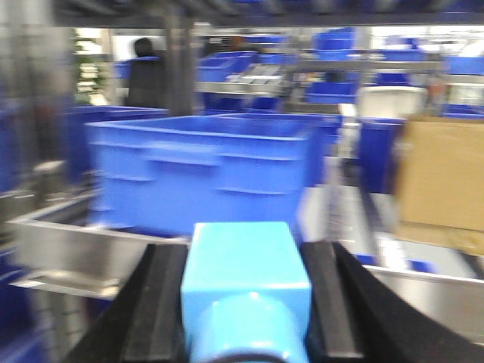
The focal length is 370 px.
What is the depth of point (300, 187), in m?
0.553
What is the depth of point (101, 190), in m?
0.578
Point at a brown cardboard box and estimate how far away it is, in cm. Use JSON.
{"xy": [442, 181], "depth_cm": 54.9}
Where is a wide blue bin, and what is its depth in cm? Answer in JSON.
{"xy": [197, 173], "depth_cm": 53.8}
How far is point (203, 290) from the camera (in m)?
0.089
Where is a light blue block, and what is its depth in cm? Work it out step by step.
Pixel: (246, 280)
Edges: (181, 292), (311, 292)
Span in pixels = 311 − 181 = 130 px
Actual span ≈ 3.1 cm
Depth = focal length × actual span / span in pixels = 370 × 3.1 / 130 = 8.8 cm
